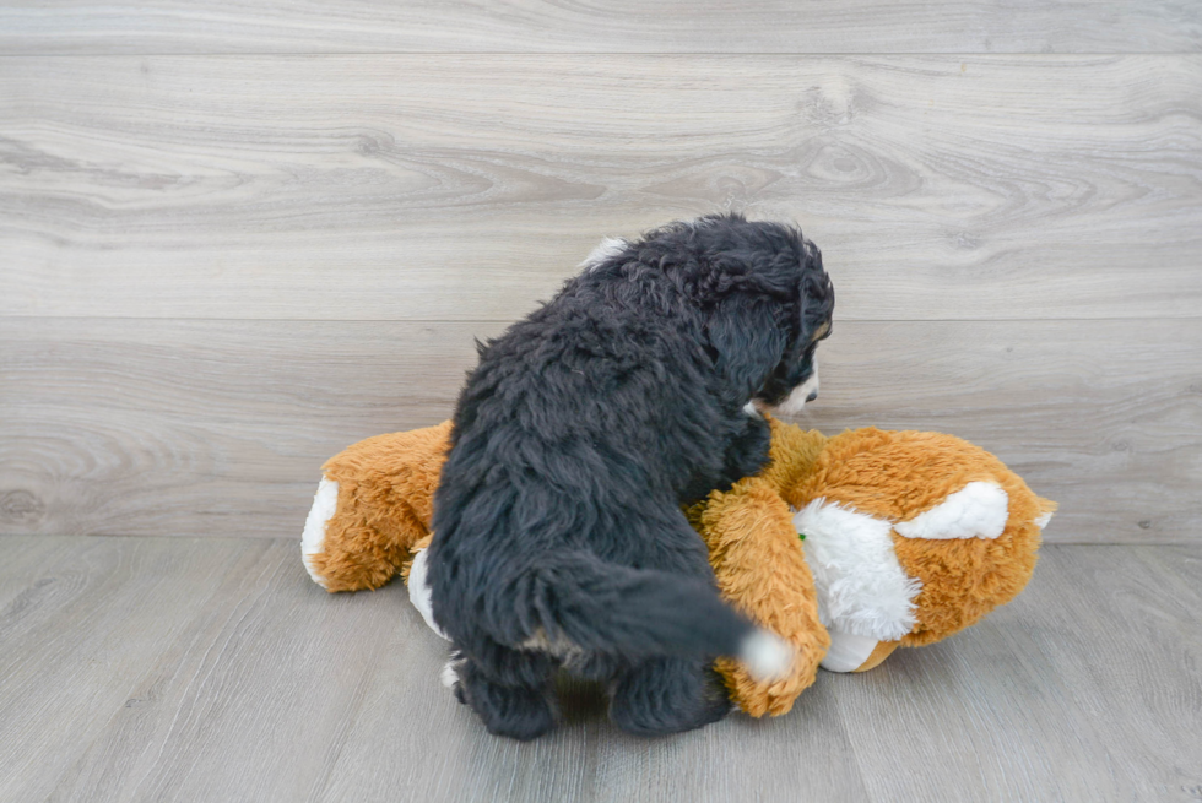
> If I'm looking through this camera, how far away is the stuffed animal toy?
Options: 137.0 cm | 297.8 cm | 63.1 cm
63.1 cm
> The puppy located at (618, 476) from the stuffed animal toy located at (762, 537), distance?
Options: 11.7 cm | 19.2 cm | 31.5 cm
11.7 cm
> Between the point at (902, 34) and the puppy located at (618, 476), which is at greater depth?
Options: the puppy located at (618, 476) | the point at (902, 34)
the point at (902, 34)
> Verify: the point at (156, 658) has smaller depth from the camera than the point at (709, 291).
Options: Yes | No
No
